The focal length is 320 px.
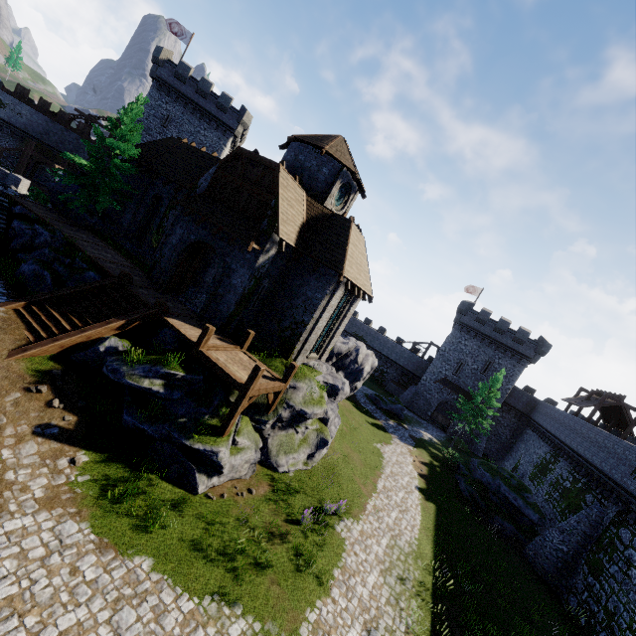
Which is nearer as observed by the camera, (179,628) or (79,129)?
(179,628)

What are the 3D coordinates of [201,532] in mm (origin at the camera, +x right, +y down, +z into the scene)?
(-3812, 6992, 10383)

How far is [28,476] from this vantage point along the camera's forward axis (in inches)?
354

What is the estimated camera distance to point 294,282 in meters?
18.4

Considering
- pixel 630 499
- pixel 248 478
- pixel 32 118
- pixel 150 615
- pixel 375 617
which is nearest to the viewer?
pixel 150 615

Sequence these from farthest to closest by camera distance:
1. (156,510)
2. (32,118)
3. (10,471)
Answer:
(32,118) > (156,510) > (10,471)

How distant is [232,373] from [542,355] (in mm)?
42141

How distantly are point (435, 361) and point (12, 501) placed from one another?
44.4m

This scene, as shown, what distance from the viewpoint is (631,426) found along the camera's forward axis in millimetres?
28500

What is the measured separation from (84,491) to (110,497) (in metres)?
0.74

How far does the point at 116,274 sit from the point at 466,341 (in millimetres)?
41791

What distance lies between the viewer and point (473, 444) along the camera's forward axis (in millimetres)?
41906

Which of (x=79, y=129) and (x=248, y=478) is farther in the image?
(x=79, y=129)

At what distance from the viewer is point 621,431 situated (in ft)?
99.9

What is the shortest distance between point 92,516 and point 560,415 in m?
40.0

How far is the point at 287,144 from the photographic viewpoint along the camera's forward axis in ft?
69.8

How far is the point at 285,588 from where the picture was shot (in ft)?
33.2

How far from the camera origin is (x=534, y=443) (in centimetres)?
3662

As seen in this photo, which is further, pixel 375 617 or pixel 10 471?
pixel 375 617

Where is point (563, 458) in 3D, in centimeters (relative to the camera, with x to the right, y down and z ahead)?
(2186, 1250, 2827)

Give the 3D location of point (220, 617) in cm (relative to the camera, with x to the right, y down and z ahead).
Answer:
(-259, 793, 842)

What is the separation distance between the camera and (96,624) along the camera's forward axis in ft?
23.1

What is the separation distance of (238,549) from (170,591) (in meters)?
2.57
